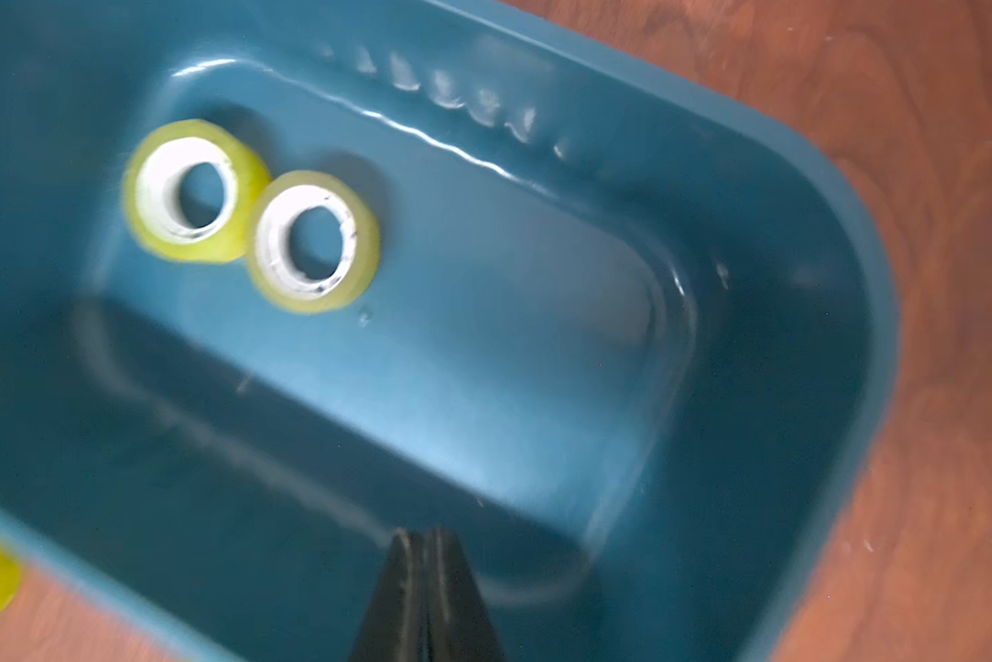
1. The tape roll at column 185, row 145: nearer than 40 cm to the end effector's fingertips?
Yes
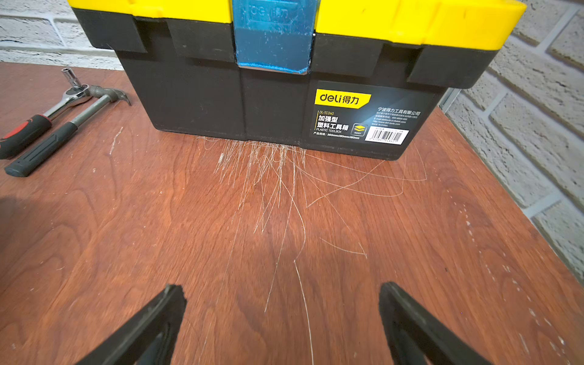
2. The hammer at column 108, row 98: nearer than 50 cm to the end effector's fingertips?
Yes
